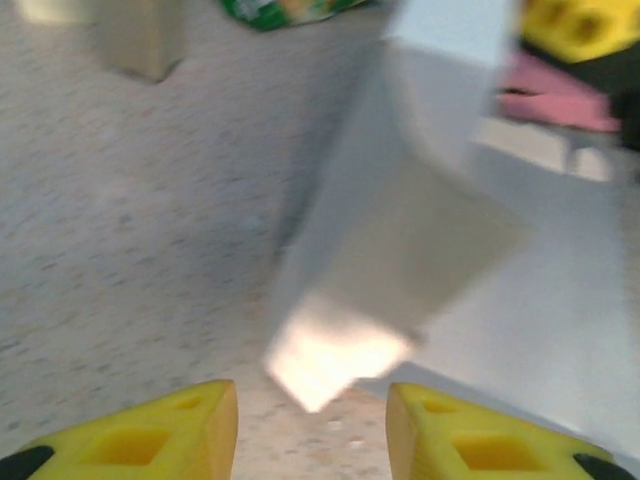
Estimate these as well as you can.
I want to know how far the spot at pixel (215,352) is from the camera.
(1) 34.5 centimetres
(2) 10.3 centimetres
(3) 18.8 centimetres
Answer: 3
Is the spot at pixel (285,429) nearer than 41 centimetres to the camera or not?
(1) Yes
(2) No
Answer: 1
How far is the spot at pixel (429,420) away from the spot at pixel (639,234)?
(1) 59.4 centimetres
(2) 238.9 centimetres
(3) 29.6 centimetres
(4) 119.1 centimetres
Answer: 3
